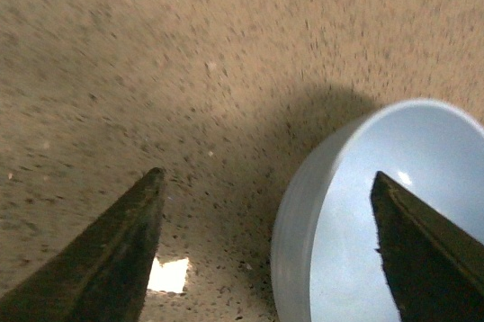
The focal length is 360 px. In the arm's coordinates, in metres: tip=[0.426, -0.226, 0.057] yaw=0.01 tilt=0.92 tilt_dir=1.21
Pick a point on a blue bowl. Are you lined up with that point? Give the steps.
Blue bowl: at (449, 173)
Spot straight below the gripper: (190, 198)
Gap right in the picture ≈ 0.129 m
Gap up in the picture ≈ 0.018 m
Picture right, in the arm's axes = (cos(yaw), sin(yaw)) = (cos(0.01), sin(0.01)) = (1.000, 0.010)
Picture up, in the arm's axes = (-sin(yaw), cos(yaw)) = (-0.010, 1.000)
Move = gap right × picture right + gap up × picture up = 0.129 × (1.000, 0.010) + 0.018 × (-0.010, 1.000) = (0.129, 0.019) m
Target = tip + move = (0.426, -0.226) + (0.129, 0.019) = (0.555, -0.207) m
Distance to move = √(0.129² + 0.019²) = 0.130 m
Lined up (within 0.02 m)? 0.130 ≥ 0.02, so no
